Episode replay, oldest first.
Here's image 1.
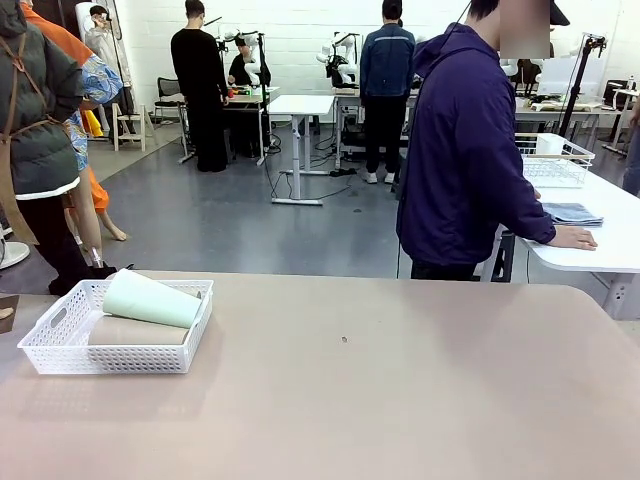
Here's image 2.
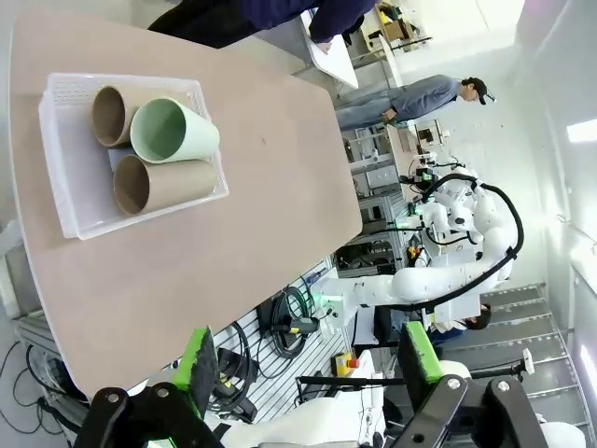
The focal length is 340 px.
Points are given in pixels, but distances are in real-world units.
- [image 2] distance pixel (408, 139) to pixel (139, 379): 307.1 cm
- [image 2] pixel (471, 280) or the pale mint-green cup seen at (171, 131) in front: the pale mint-green cup seen at (171, 131)
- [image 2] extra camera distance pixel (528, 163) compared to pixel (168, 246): 369.1 cm
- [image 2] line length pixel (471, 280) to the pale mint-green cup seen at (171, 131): 99.2 cm
